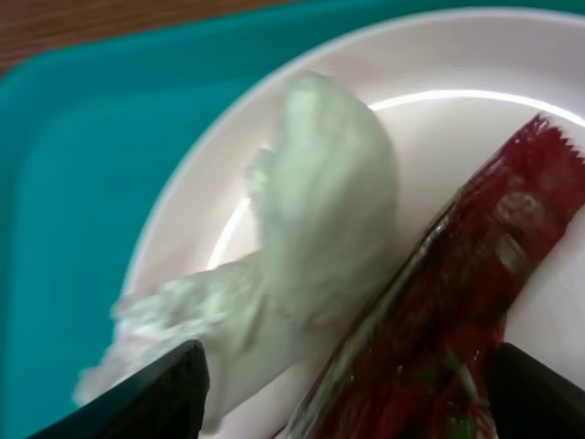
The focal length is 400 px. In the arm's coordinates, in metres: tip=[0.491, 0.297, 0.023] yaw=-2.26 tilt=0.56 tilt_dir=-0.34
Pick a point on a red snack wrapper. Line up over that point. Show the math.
Red snack wrapper: pixel (400, 389)
Spot straight below the gripper: (355, 352)
Gap right in the image: about 0.012 m
Gap up in the image: about -0.010 m
Image right, in the arm's axes = (cos(yaw), sin(yaw)) = (cos(-2.26), sin(-2.26)) = (-0.636, -0.772)
Image up, in the arm's axes = (-sin(yaw), cos(yaw)) = (0.772, -0.636)
Move = gap right * image right + gap up * image up = 0.012 * (-0.636, -0.772) + (-0.010) * (0.772, -0.636) = (-0.015, -0.003) m
Goal = tip + move = (0.491, 0.297) + (-0.015, -0.003) = (0.476, 0.294) m
Length of the move = sqrt((-0.015)^2 + (-0.003)^2) = 0.015 m
Lined up before moving (within 0.02 m)? 0.015 < 0.02, so yes
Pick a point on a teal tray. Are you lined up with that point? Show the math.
Teal tray: pixel (85, 126)
Spot straight below the gripper: (355, 352)
Gap right in the image: about -0.111 m
Gap up in the image: about 0.075 m
Image right, in the arm's axes = (cos(yaw), sin(yaw)) = (cos(-2.26), sin(-2.26)) = (-0.636, -0.772)
Image up, in the arm's axes = (-sin(yaw), cos(yaw)) = (0.772, -0.636)
Move = gap right * image right + gap up * image up = -0.111 * (-0.636, -0.772) + 0.075 * (0.772, -0.636) = (0.128, 0.038) m
Goal = tip + move = (0.491, 0.297) + (0.128, 0.038) = (0.619, 0.335) m
Length of the move = sqrt(0.128^2 + 0.038^2) = 0.134 m
Lined up (within 0.02 m)? 0.134 >= 0.02, so no
